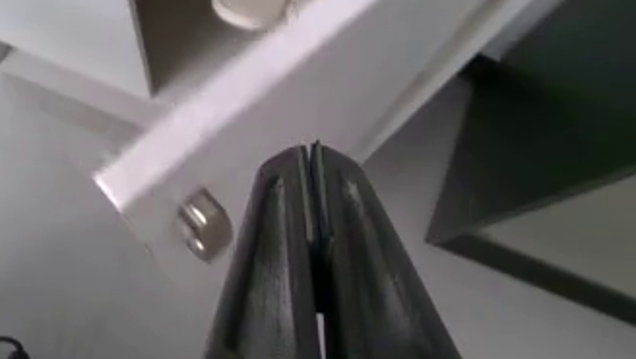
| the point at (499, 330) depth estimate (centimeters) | 102.1 |
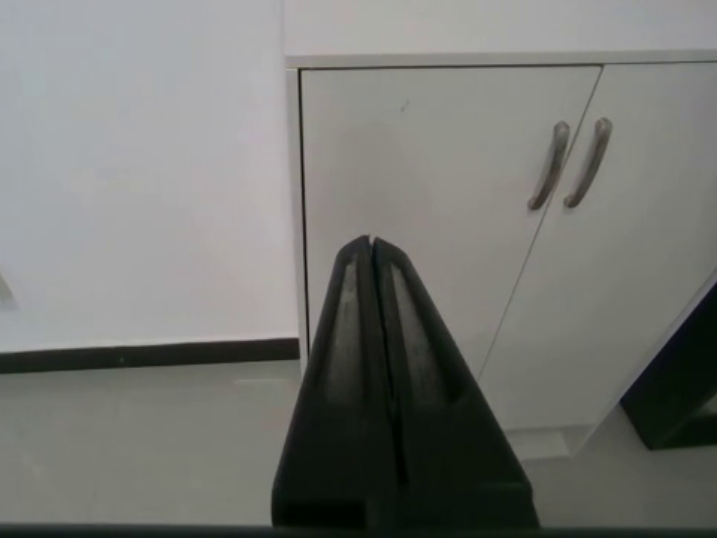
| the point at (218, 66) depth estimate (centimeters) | 66.5 |
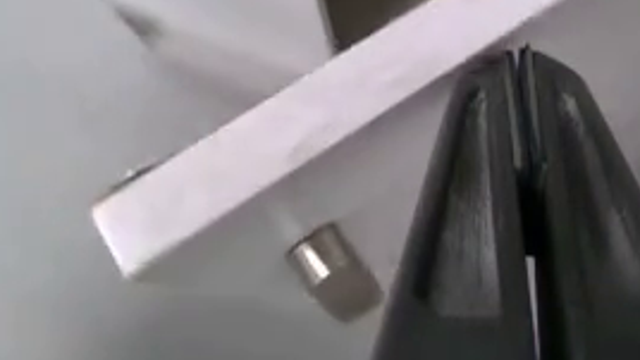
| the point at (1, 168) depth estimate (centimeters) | 103.0 |
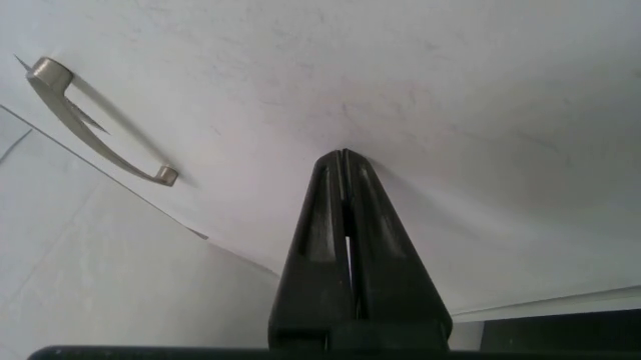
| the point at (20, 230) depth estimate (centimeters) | 100.2 |
